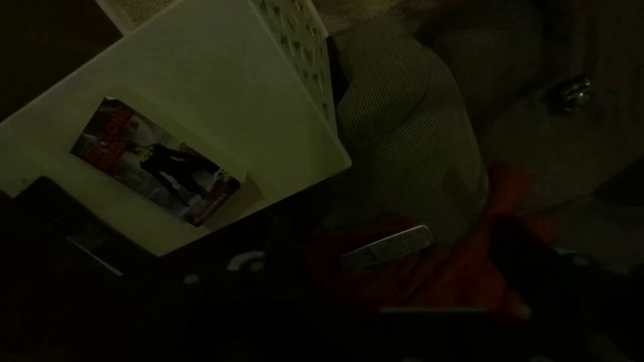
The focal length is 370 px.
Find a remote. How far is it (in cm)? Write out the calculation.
Position in the image: (388, 247)
Edge pixels: (341, 265), (431, 233)
Size in the image = √((431 − 341)² + (265 − 233)²) = 96 px
Actual size ≈ 16.4 cm
Depth = focal length × actual size ÷ size in the image = 370 × 16.4 ÷ 96 = 63.2 cm
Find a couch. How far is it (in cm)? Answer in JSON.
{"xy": [412, 135], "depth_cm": 59.2}
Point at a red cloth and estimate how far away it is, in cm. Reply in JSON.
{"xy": [472, 276], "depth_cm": 66.4}
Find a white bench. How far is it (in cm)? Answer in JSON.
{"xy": [236, 86], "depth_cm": 41.5}
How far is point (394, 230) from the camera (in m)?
0.612
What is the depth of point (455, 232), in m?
0.665
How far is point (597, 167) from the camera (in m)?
0.911
